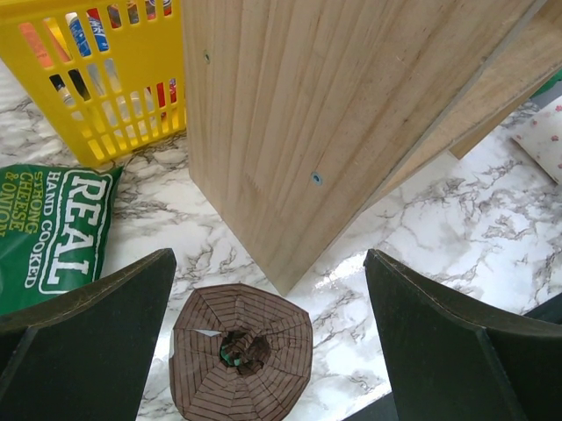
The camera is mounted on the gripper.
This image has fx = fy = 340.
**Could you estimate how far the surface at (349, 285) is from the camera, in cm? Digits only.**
42.4

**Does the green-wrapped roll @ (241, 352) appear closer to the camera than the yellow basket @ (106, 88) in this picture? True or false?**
true

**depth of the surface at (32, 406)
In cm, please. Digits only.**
6.9

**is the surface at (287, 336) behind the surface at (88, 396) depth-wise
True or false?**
true

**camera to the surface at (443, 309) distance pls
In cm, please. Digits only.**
8.2

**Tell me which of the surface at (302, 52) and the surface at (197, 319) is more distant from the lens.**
surface at (197, 319)

